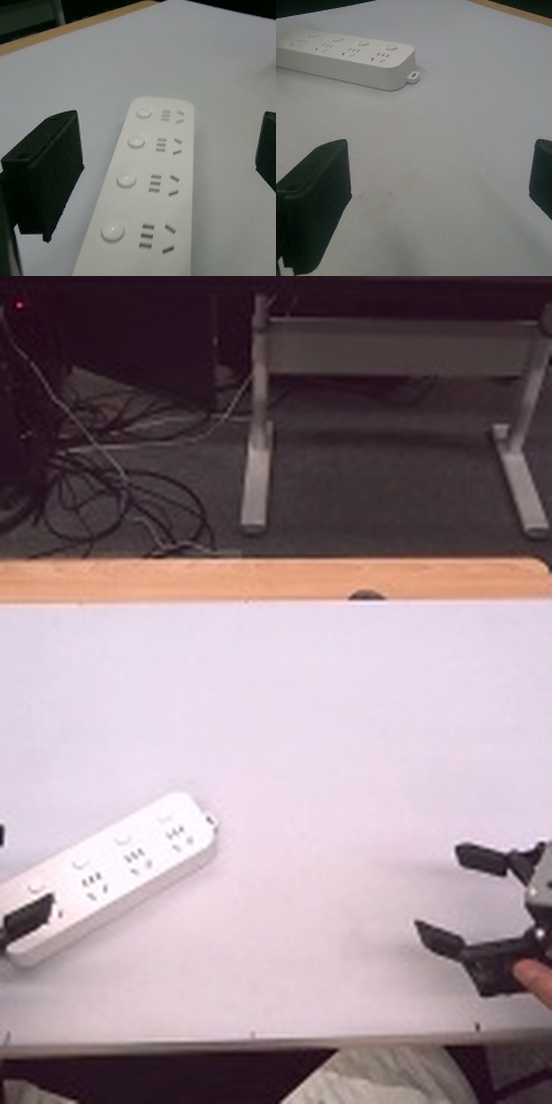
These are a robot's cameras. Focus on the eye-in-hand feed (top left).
Operator: Which is the far one, the point at (176, 146) or the power strip near (147, 190)?
1: the power strip near (147, 190)
2: the point at (176, 146)
Robot: 2
Operator: whether the point at (242, 185) is farther from the viewer than the point at (78, 246)
1: Yes
2: No
Robot: 1
Operator: Would the point at (127, 237) be farther from the viewpoint than the point at (250, 29)?
1: No
2: Yes
Robot: 1
